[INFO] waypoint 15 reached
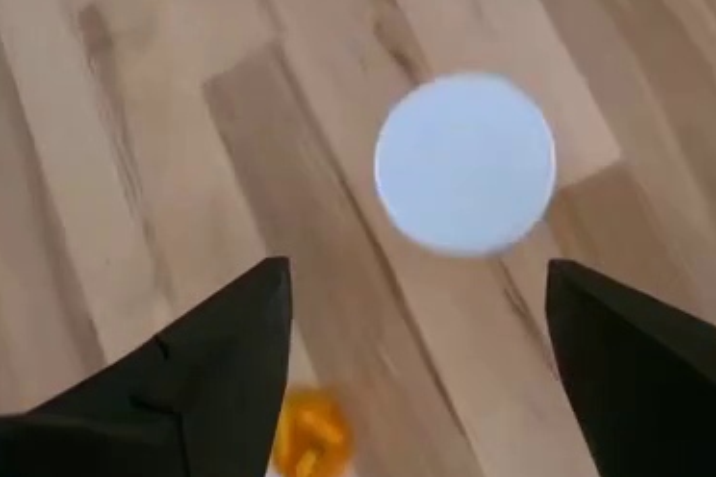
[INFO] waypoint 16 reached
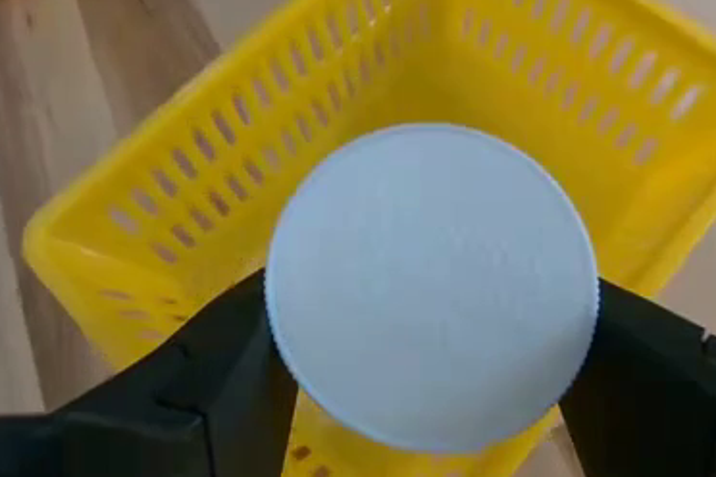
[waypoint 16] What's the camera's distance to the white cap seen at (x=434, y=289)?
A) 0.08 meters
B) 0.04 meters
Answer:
A) 0.08 meters
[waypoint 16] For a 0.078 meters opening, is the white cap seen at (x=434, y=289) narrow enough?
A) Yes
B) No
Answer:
A) Yes
